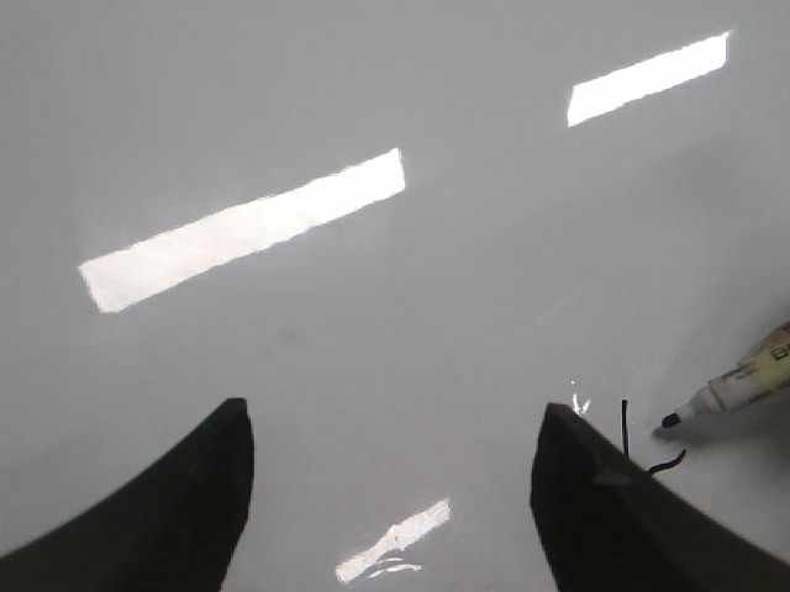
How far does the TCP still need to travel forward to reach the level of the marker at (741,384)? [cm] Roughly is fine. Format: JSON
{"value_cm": 13}
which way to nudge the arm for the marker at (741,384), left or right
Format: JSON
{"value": "right"}
